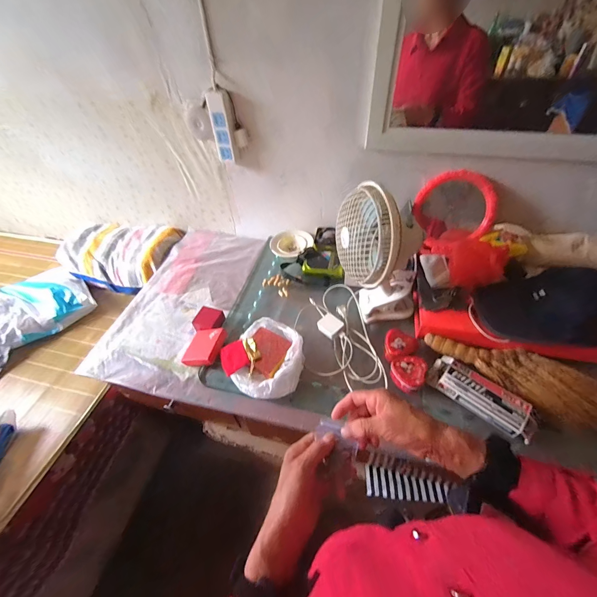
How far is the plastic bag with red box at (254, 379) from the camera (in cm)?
68.4
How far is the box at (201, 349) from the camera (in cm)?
72.9
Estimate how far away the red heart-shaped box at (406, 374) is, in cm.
64.0
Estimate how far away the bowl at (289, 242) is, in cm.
97.3
